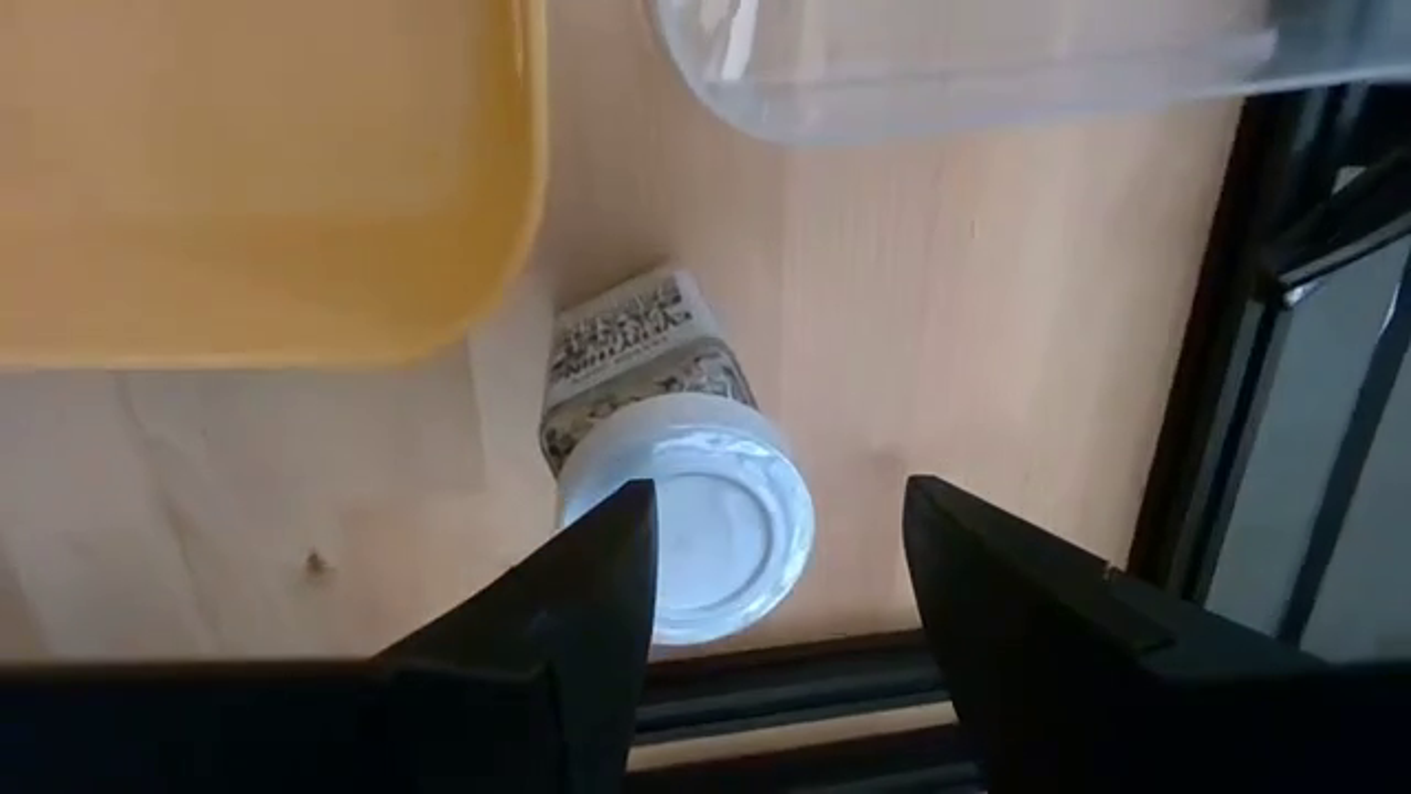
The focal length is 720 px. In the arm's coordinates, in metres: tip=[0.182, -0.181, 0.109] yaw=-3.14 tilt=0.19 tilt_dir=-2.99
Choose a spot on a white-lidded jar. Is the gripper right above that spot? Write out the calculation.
White-lidded jar: pixel (653, 417)
Spot straight below the gripper: (743, 462)
Offset right in the image ≈ -0.015 m
Offset up in the image ≈ 0.006 m
Image right, in the arm's axes = (cos(yaw), sin(yaw)) = (cos(-3.14), sin(-3.14)) = (-1.000, -0.002)
Image up, in the arm's axes = (-sin(yaw), cos(yaw)) = (0.002, -1.000)
Move = offset right · image right + offset up · image up = -0.015 · (-1.000, -0.002) + 0.006 · (0.002, -1.000) = (0.015, -0.006) m
Goal = tip + move = (0.182, -0.181) + (0.015, -0.006) = (0.197, -0.187) m
Distance to move = √(0.015² + (-0.006)²) = 0.016 m
Lined up (within 0.02 m)? 0.016 < 0.02, so yes
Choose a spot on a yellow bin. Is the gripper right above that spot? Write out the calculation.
Yellow bin: pixel (272, 153)
Spot straight below the gripper: (743, 462)
Offset right in the image ≈ -0.103 m
Offset up in the image ≈ 0.053 m
Image right, in the arm's axes = (cos(yaw), sin(yaw)) = (cos(-3.14), sin(-3.14)) = (-1.000, -0.002)
Image up, in the arm's axes = (-sin(yaw), cos(yaw)) = (0.002, -1.000)
Move = offset right · image right + offset up · image up = -0.103 · (-1.000, -0.002) + 0.053 · (0.002, -1.000) = (0.103, -0.053) m
Goal = tip + move = (0.182, -0.181) + (0.103, -0.053) = (0.285, -0.234) m
Distance to move = √(0.103² + (-0.053)²) = 0.116 m
Lined up (within 0.02 m)? 0.116 ≥ 0.02, so no
